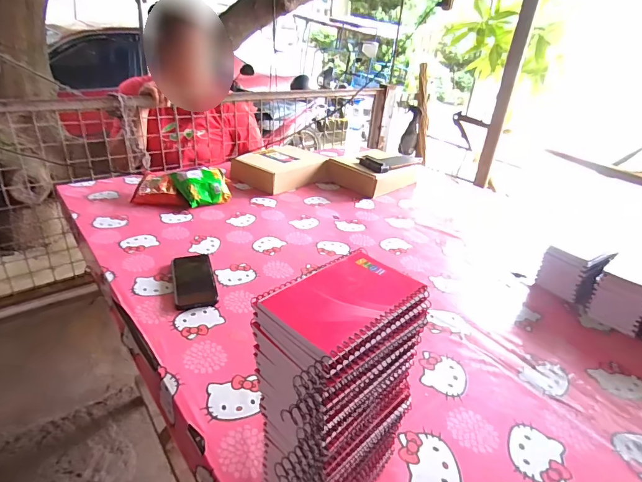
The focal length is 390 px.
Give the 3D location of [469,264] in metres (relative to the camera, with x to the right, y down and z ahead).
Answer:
(0.352, 0.055, 0.921)

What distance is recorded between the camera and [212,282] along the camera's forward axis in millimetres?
767

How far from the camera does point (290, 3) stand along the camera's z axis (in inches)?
90.52

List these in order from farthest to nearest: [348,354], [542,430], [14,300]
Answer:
1. [14,300]
2. [542,430]
3. [348,354]

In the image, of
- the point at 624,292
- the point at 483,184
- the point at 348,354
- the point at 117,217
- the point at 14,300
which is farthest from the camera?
the point at 483,184

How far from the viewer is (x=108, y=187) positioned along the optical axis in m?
1.18

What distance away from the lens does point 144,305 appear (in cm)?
69.8

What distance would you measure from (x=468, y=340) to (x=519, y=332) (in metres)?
0.12

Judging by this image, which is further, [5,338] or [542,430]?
[5,338]

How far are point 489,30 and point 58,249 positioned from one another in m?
2.50

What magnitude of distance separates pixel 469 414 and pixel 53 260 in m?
1.29

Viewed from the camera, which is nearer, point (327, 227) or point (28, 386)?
point (327, 227)

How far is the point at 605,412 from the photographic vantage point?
0.57m

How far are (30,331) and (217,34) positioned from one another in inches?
46.35

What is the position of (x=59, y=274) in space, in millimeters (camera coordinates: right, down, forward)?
(-852, 110, 1265)

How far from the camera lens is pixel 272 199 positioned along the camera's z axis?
3.831 ft

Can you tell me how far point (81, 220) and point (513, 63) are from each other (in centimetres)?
153.5

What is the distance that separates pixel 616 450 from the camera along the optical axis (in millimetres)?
520

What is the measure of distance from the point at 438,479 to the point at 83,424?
1.40 metres

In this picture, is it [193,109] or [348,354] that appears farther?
[193,109]

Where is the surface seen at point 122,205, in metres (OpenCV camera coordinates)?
(-0.539, -0.095, 1.053)

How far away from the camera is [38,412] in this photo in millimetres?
1343

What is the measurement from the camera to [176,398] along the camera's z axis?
532 millimetres
